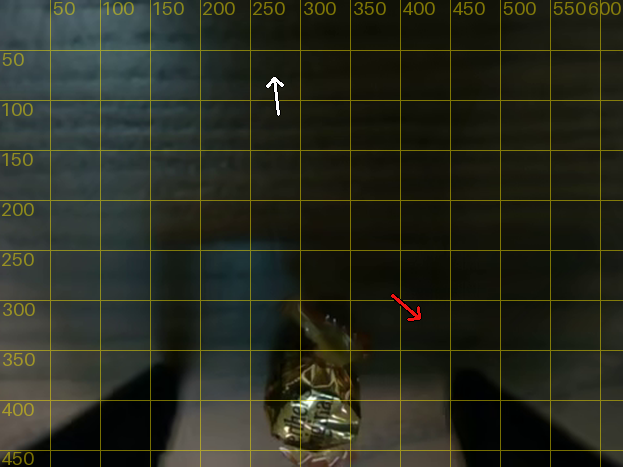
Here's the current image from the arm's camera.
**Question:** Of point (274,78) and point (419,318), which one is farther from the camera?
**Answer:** point (419,318)

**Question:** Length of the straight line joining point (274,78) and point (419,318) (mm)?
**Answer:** 59 mm

